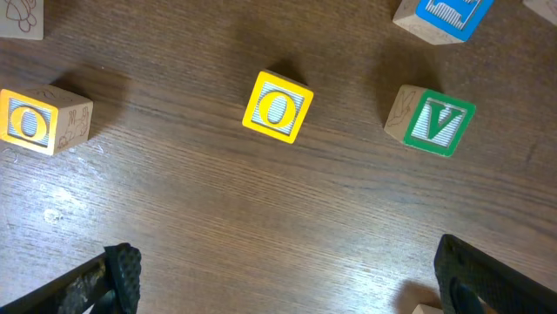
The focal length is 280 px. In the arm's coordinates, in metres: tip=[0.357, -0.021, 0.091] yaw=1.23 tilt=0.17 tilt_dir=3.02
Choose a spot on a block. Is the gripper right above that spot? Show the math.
Block: pixel (430, 117)
Going straight down, the gripper lands at: (282, 164)
Error right in the image ≈ 0.078 m
Error up in the image ≈ 0.038 m
Image right, in the arm's axes = (cos(yaw), sin(yaw)) = (cos(1.23), sin(1.23)) = (0.334, 0.942)
Image up, in the arm's axes = (-sin(yaw), cos(yaw)) = (-0.942, 0.334)
Move = error right × image right + error up × image up = 0.078 × (0.334, 0.942) + 0.038 × (-0.942, 0.334) = (-0.010, 0.086) m
Goal = tip + move = (0.357, -0.021) + (-0.010, 0.086) = (0.347, 0.065) m
Length of the move = √((-0.010)² + 0.086²) = 0.087 m
Lined up (within 0.02 m)? 0.087 ≥ 0.02, so no
